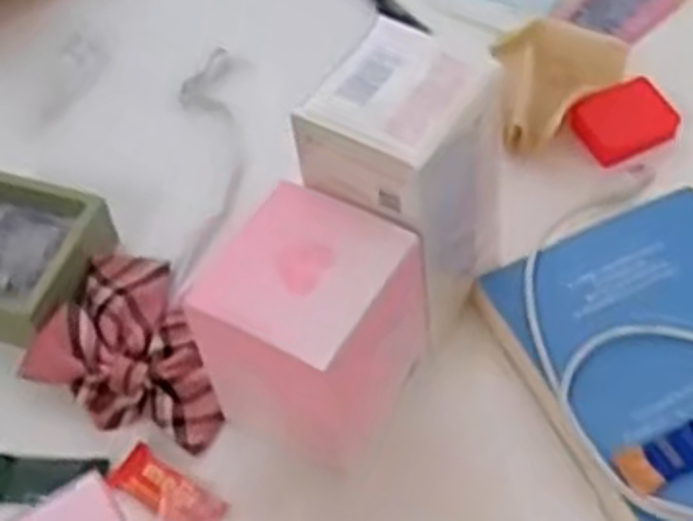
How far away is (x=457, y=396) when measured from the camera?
607 millimetres

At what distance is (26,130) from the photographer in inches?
30.25

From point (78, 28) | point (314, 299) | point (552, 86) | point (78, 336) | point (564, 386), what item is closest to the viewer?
point (314, 299)

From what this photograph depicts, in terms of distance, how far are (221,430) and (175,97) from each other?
265 mm

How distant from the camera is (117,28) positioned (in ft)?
2.665

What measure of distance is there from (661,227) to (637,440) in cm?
15.0

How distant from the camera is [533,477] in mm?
575

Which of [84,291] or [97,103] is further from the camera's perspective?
[97,103]

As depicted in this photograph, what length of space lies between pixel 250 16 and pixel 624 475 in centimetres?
43.8

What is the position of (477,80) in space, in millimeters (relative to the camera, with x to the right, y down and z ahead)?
(64, -88, 545)

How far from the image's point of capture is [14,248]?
674 mm

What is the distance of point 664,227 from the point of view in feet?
2.127

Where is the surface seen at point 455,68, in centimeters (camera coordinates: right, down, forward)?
(5.4, -9.4, 54.7)

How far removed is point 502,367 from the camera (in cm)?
60.9

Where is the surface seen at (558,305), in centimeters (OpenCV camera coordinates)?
(11.8, 2.5, 61.6)

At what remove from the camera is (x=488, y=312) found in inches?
24.85

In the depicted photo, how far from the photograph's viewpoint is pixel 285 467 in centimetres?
59.8

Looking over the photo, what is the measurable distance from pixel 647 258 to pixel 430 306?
13.5 centimetres

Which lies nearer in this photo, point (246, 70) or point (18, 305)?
point (18, 305)

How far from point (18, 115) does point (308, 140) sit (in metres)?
0.307

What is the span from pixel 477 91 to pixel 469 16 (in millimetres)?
276

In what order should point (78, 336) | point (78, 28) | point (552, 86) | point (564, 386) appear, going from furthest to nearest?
1. point (78, 28)
2. point (552, 86)
3. point (78, 336)
4. point (564, 386)

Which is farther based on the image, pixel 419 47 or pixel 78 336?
pixel 78 336
